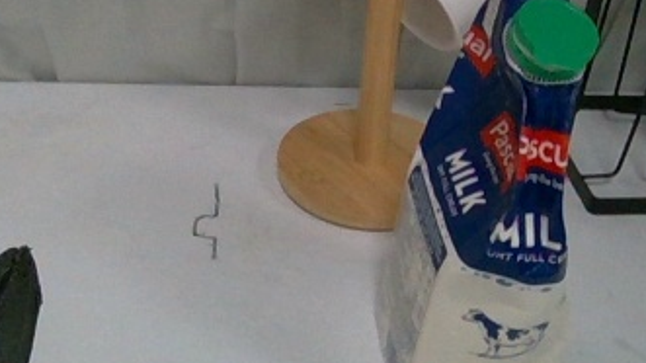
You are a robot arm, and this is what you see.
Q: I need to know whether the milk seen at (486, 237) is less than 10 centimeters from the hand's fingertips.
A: No.
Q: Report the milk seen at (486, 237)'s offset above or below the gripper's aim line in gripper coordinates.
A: Down: 13.6 centimeters.
